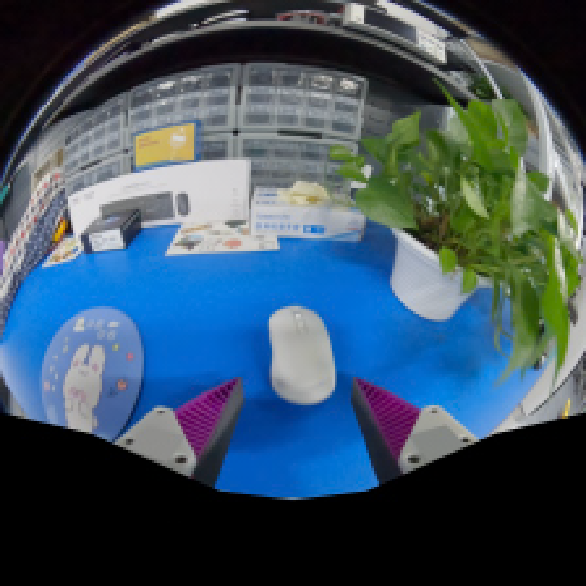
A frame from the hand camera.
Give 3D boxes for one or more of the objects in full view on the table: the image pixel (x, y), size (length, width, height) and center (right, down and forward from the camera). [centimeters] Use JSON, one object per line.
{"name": "white computer mouse", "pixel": [304, 372], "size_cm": [10.8, 5.8, 3.2], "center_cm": [0.7, 6.2, 22.7]}

